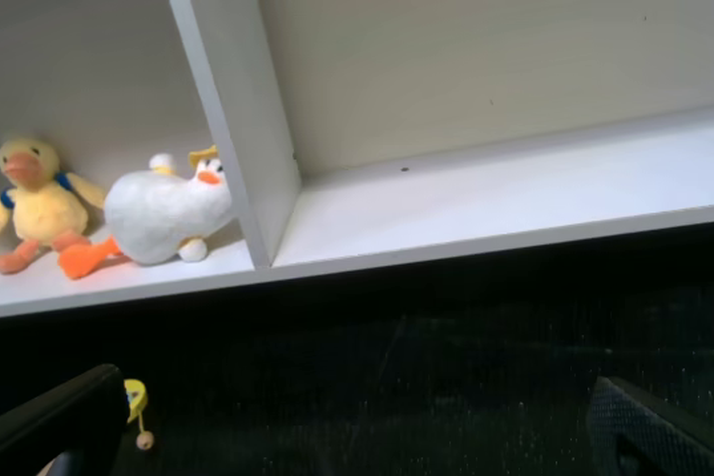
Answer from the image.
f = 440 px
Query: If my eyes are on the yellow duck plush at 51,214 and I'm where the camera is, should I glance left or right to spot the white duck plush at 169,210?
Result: right
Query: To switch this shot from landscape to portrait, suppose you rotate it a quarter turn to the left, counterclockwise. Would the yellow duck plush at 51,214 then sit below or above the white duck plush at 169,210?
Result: below
